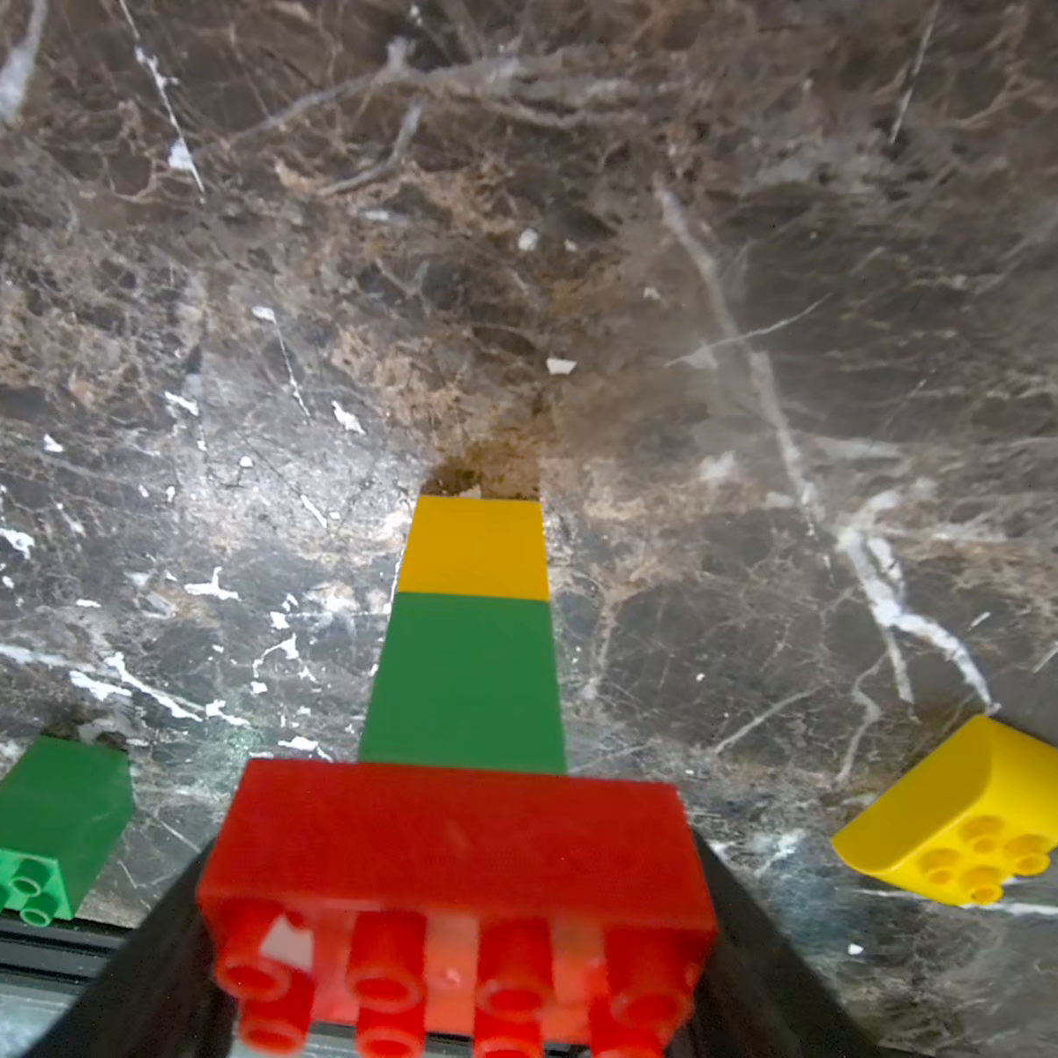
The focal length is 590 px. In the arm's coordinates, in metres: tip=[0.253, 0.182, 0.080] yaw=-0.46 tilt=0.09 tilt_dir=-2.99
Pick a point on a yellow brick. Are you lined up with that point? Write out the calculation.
Yellow brick: at (477, 541)
Going straight down, the gripper lands at: (458, 864)
Error right in the image ≈ -0.001 m
Error up in the image ≈ 0.020 m
Image right, in the arm's axes = (cos(yaw), sin(yaw)) = (cos(-0.46), sin(-0.46)) = (0.896, -0.444)
Image up, in the arm's axes = (-sin(yaw), cos(yaw)) = (0.444, 0.896)
Move = error right × image right + error up × image up = -0.001 × (0.896, -0.444) + 0.020 × (0.444, 0.896) = (0.008, 0.018) m
Target = tip + move = (0.253, 0.182) + (0.008, 0.018) = (0.261, 0.200) m
Length of the move = √(0.008² + 0.018²) = 0.01970 m
Lined up (within 0.02 m)? 0.01970 < 0.02, so yes
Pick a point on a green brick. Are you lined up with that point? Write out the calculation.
Green brick: at (465, 707)
Going straight down, the gripper lands at: (458, 864)
Error right in the image ≈ 0.000 m
Error up in the image ≈ 0.017 m
Image right, in the arm's axes = (cos(yaw), sin(yaw)) = (cos(-0.46), sin(-0.46)) = (0.896, -0.444)
Image up, in the arm's axes = (-sin(yaw), cos(yaw)) = (0.444, 0.896)
Move = error right × image right + error up × image up = 0.000 × (0.896, -0.444) + 0.017 × (0.444, 0.896) = (0.008, 0.015) m
Target = tip + move = (0.253, 0.182) + (0.008, 0.015) = (0.261, 0.197) m
Length of the move = √(0.008² + 0.015²) = 0.017 m
Lined up (within 0.02 m)? 0.017 < 0.02, so yes
